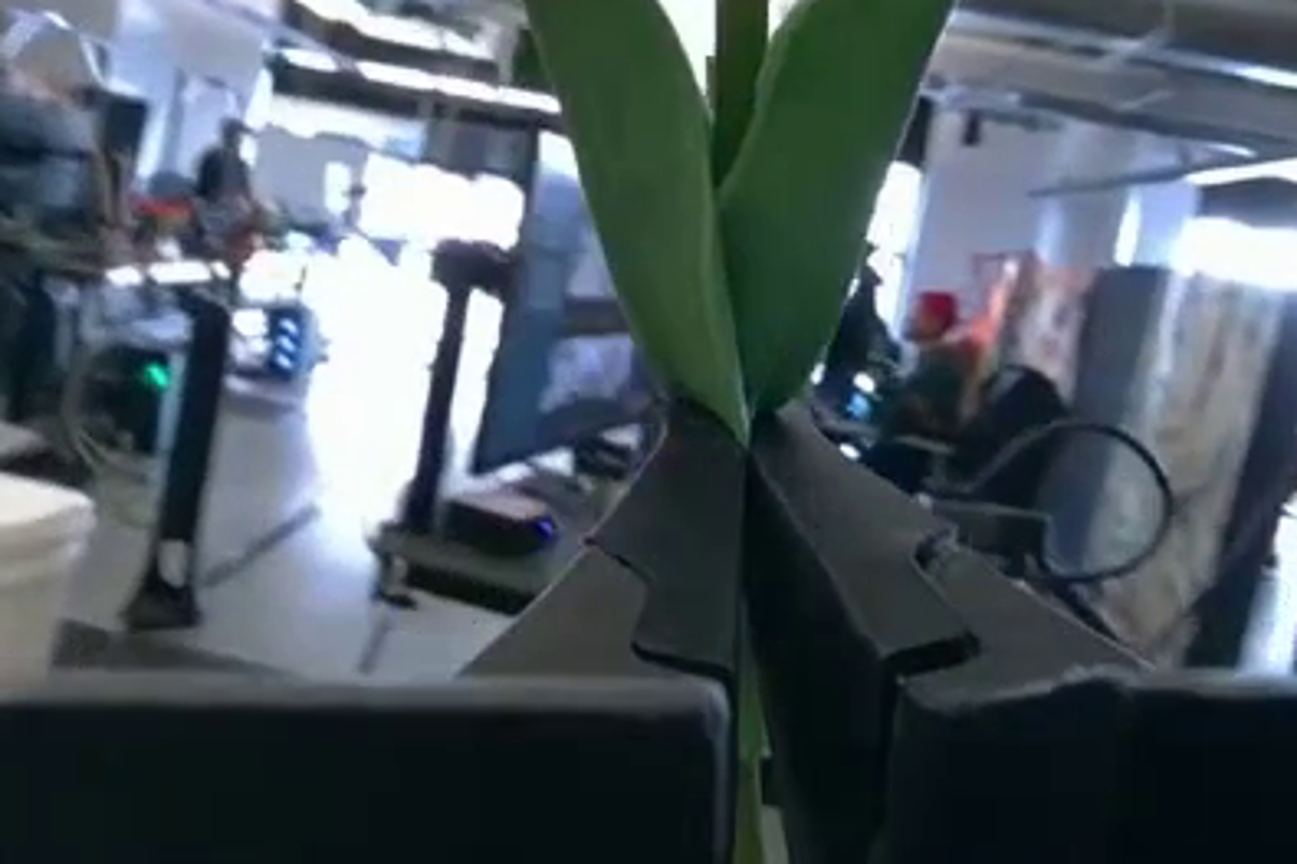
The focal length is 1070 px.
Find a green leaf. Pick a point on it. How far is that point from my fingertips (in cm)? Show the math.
Where the fingertips would meet: pixel (737, 476), depth ≈ 11.0 cm
Green leaf: pixel (845, 64), depth ≈ 10.0 cm
Ahead = object depth - fingertip depth = 10.0 - 11.0 = -1.0 cm
Right of the fingertips ≈ 0.9 cm
Down from the fingertips ≈ -4.0 cm
Total distance = sqrt(ahead^2 + right^2 + down^2) = sqrt((-1.0)^2 + 0.9^2 + (-4.0)^2) = 4.2 cm
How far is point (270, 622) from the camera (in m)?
3.30
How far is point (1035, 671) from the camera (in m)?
0.06
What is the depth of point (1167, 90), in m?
5.13
